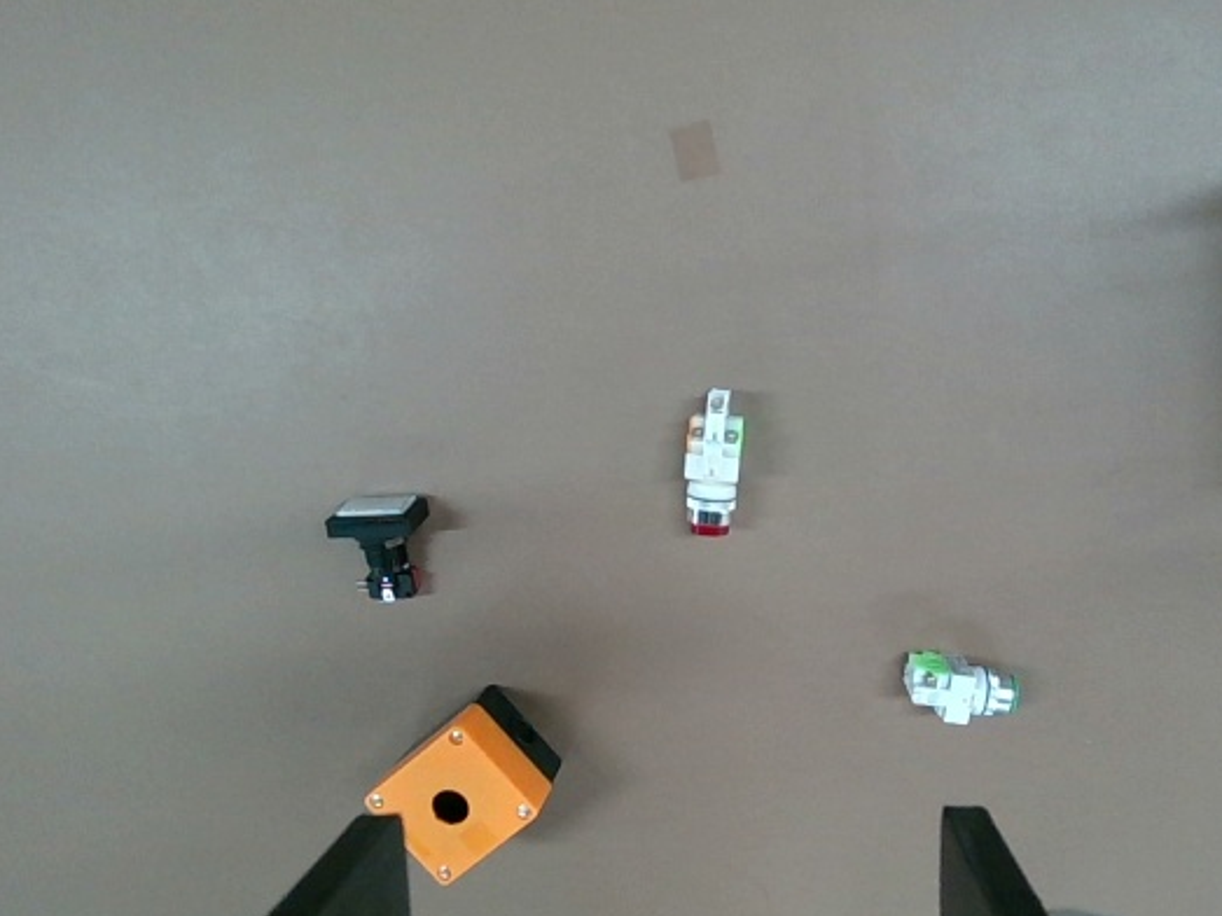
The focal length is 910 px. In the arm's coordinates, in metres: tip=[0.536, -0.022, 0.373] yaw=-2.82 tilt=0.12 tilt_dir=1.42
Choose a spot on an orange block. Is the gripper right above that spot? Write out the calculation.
Orange block: pixel (473, 783)
Where the gripper would land: (753, 471)
Error right in the picture ≈ -0.158 m
Error up in the picture ≈ -0.167 m
Picture right, in the arm's axes = (cos(yaw), sin(yaw)) = (cos(-2.82), sin(-2.82)) = (-0.949, -0.316)
Picture up, in the arm's axes = (-sin(yaw), cos(yaw)) = (0.316, -0.949)
Move = error right * picture right + error up * picture up = -0.158 * (-0.949, -0.316) + (-0.167) * (0.316, -0.949) = (0.097, 0.208) m
Target = tip + move = (0.536, -0.022) + (0.097, 0.208) = (0.633, 0.186) m
Distance to move = sqrt(0.097^2 + 0.208^2) = 0.230 m
Lined up (within 0.02 m)? 0.230 >= 0.02, so no
